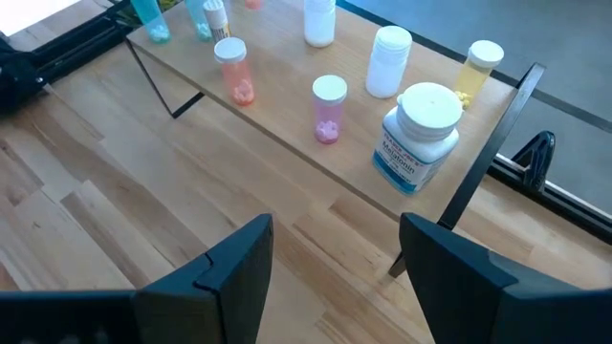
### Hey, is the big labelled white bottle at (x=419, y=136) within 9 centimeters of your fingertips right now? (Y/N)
N.

